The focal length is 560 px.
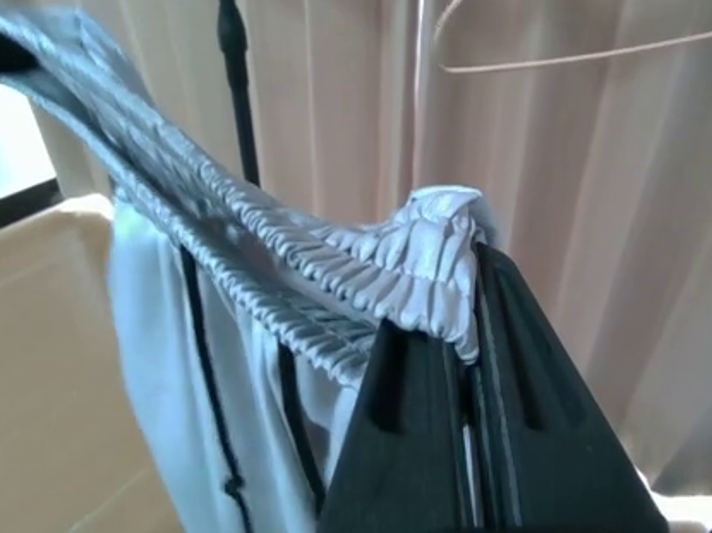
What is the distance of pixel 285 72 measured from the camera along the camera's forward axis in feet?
3.23

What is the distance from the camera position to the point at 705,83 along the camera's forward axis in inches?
24.92

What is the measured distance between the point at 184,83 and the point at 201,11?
17.2 centimetres

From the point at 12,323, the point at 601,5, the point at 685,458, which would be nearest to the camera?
the point at 601,5

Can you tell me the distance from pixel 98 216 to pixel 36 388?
24.65 inches

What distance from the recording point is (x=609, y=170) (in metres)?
0.76

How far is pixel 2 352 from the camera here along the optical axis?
1310mm

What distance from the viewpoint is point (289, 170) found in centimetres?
112.1

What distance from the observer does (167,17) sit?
1060 mm

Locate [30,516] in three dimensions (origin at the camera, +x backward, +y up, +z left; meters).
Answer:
(-1.019, -0.445, 0.574)

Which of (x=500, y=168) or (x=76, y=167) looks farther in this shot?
(x=76, y=167)

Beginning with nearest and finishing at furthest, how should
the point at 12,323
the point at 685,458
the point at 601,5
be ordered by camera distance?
the point at 601,5 < the point at 685,458 < the point at 12,323

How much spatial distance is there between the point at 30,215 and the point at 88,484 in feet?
3.16

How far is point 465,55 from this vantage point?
78.7 cm

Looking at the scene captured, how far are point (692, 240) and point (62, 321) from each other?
1342 millimetres

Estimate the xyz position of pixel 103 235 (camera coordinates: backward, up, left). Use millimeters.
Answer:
(-1639, 86, 704)

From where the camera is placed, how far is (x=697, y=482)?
0.96 meters

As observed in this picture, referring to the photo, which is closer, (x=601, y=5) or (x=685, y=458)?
(x=601, y=5)

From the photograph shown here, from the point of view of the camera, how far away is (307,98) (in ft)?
3.27

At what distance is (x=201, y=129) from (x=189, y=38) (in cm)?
19.6

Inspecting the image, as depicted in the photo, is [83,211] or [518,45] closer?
[518,45]

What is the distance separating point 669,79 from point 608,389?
0.56 meters

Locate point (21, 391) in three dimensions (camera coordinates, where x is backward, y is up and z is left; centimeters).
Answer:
(-122.0, -26.4, 69.7)
